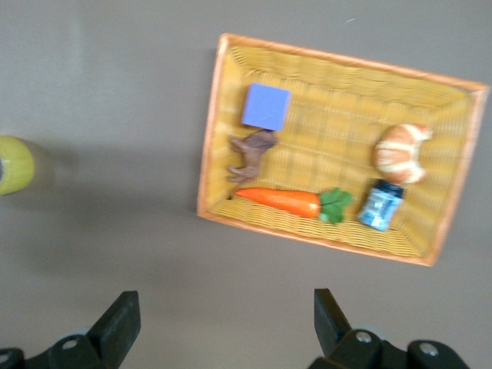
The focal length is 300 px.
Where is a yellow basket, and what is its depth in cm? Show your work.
Pixel: (347, 99)
Endpoints: (207, 124), (465, 177)
Size in the image = √((465 - 207)² + (177 - 124)²) = 263 px
Actual size ≈ 39.8 cm
Depth = focal length × actual size / size in the image = 300 × 39.8 / 263 = 45.4 cm
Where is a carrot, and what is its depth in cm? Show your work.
Pixel: (327, 205)
Endpoints: (249, 187), (344, 207)
Size in the image = √((344 - 249)² + (207 - 187)²) = 97 px
Actual size ≈ 16.2 cm
Depth = focal length × actual size / size in the image = 300 × 16.2 / 97 = 50.1 cm
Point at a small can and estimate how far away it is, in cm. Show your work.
Pixel: (385, 197)
Endpoints: (371, 226), (392, 183)
Size in the image = √((392 - 371)² + (226 - 183)²) = 48 px
Actual size ≈ 7.7 cm
Depth = focal length × actual size / size in the image = 300 × 7.7 / 48 = 48.1 cm
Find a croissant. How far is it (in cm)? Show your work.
Pixel: (397, 163)
Endpoints: (396, 184), (406, 124)
Size in the image = √((406 - 396)² + (184 - 124)²) = 61 px
Actual size ≈ 9.5 cm
Depth = focal length × actual size / size in the image = 300 × 9.5 / 61 = 46.7 cm
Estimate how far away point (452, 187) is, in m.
0.453
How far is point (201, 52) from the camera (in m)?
0.495
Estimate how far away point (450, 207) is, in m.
0.457
